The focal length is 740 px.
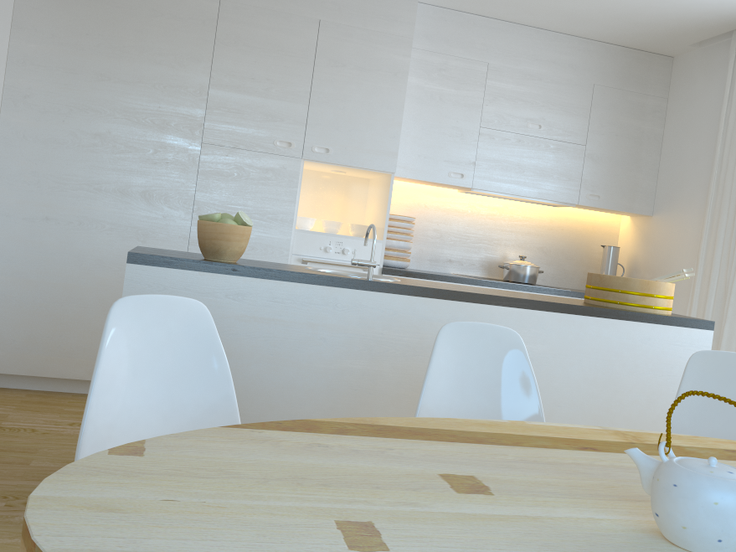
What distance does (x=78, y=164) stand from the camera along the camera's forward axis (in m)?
4.17

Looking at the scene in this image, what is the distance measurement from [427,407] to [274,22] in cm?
308

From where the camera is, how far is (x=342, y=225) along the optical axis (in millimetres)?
5169

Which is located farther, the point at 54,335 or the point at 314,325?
the point at 54,335

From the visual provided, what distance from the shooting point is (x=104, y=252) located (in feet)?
13.9

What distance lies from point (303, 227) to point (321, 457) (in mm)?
3637

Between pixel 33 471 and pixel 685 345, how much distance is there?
8.96 ft

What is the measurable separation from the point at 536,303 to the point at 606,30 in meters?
2.76

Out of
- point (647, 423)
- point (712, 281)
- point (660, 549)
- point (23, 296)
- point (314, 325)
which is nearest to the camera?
point (660, 549)

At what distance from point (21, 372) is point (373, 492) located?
3674 millimetres

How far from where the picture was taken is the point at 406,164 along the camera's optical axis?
4.86 m

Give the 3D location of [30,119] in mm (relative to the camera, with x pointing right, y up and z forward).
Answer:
(-1886, 875, 4097)

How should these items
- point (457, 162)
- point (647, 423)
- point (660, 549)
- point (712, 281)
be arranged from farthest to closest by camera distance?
point (457, 162)
point (712, 281)
point (647, 423)
point (660, 549)

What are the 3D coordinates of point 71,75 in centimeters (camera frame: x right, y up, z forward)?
(-167, 113, 413)

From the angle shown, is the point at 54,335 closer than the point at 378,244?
Yes

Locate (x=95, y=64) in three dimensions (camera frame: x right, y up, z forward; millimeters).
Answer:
(-1546, 1199, 4156)

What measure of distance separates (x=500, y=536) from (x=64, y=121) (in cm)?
387

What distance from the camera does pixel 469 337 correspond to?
2.15m

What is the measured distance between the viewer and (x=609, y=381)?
3.06 metres

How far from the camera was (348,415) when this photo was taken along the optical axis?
2.80m

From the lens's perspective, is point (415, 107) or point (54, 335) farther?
point (415, 107)

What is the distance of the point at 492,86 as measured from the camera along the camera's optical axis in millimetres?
4964

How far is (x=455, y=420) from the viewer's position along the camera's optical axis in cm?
163
